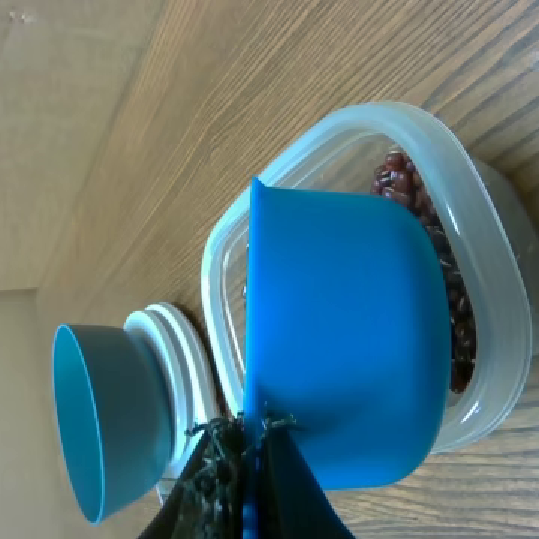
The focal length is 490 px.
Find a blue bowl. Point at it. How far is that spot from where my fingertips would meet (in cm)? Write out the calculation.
Where the fingertips would meet: pixel (258, 445), depth ≈ 9.5 cm
Blue bowl: pixel (111, 402), depth ≈ 35.7 cm
Ahead = object depth - fingertip depth = 35.7 - 9.5 = 26.2 cm
Right of the fingertips ≈ -10.9 cm
Down from the fingertips ≈ 6.5 cm
Total distance = sqrt(ahead^2 + right^2 + down^2) = sqrt(26.2^2 + (-10.9)^2 + 6.5^2) = 29.1 cm
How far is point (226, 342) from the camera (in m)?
0.252
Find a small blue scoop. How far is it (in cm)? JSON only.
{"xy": [348, 313], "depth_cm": 10.5}
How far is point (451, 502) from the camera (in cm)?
22.3
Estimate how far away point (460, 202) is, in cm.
13.1
